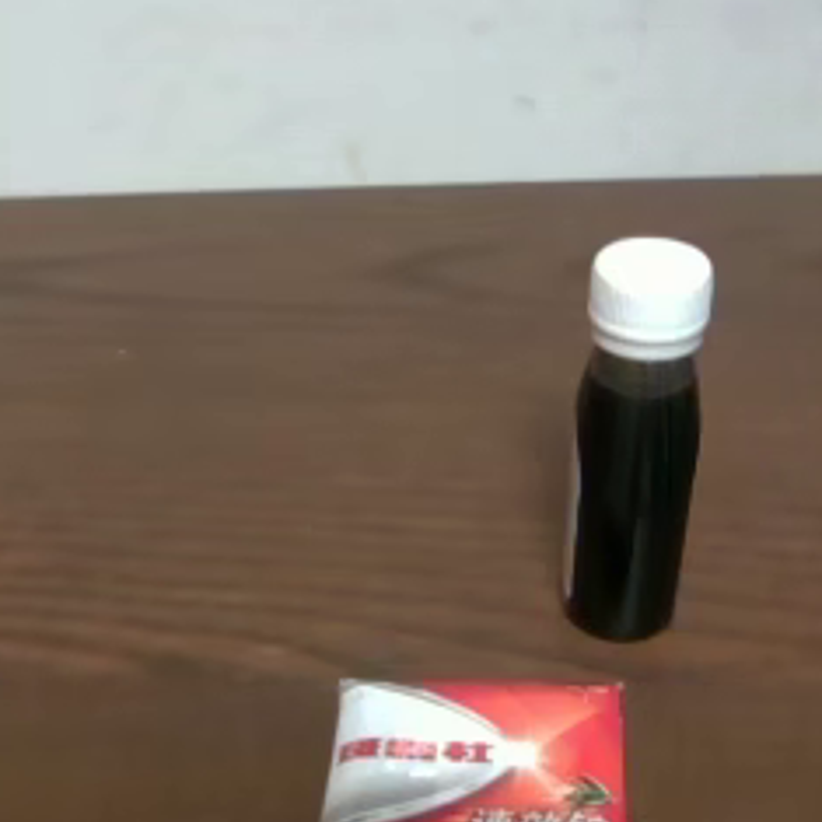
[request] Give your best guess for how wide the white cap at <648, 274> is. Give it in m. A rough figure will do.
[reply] Roughly 0.03 m.
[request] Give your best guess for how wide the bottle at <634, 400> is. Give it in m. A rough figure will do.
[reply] Roughly 0.03 m.
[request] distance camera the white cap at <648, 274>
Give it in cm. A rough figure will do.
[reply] Roughly 27 cm.
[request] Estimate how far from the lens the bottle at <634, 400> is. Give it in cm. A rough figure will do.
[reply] Roughly 29 cm.
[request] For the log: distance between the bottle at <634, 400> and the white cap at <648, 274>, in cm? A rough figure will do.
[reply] Roughly 3 cm.
